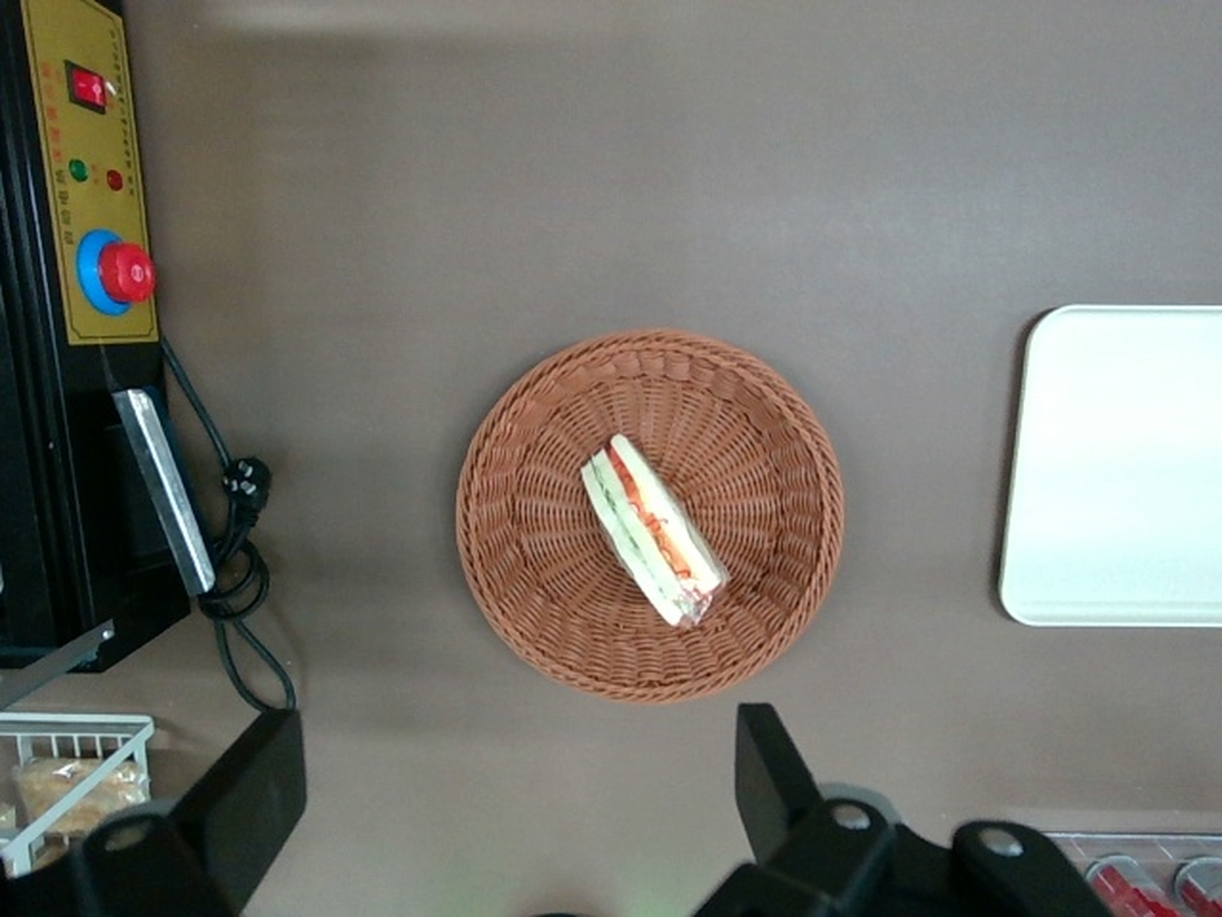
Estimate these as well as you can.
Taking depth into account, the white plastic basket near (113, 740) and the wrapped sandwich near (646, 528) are 537 mm apart.
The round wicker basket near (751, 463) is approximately 293 mm in width.
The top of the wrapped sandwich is 127 mm above the work surface.
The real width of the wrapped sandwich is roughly 58 mm.
